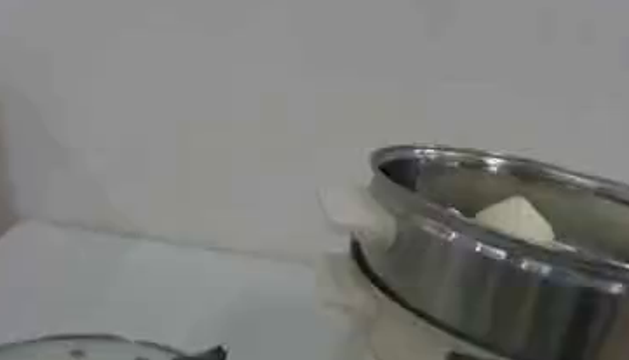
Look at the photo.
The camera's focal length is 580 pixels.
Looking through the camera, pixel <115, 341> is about 0.536 m away.
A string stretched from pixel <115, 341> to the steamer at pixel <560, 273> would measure 0.408 m.
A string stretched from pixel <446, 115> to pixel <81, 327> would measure 0.484 m.
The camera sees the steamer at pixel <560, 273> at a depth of 0.308 m.
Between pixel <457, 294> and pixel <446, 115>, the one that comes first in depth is pixel <457, 294>.
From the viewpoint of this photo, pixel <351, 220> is 0.393 m away.
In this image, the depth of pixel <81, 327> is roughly 0.556 m.
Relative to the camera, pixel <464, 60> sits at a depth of 0.701 m.
